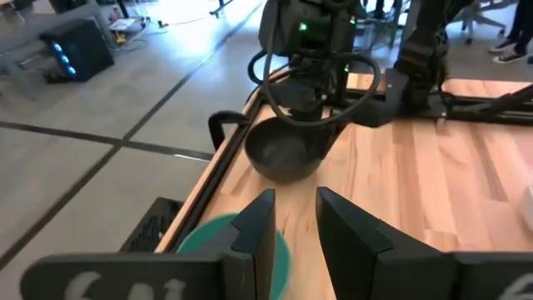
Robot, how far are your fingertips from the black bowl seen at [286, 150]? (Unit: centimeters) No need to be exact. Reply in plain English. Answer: From the end effector fingertips to the black bowl seen at [286, 150] it is 43 cm.
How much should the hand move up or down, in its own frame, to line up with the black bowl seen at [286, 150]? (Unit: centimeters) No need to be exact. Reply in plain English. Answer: The up/down move of the end effector in its own frame that lines it up with the black bowl seen at [286, 150] is 12 cm down.
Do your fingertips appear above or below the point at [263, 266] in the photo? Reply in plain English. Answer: In the photo, the fingertips are above the point at [263, 266].
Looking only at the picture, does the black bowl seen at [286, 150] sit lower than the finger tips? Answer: No.
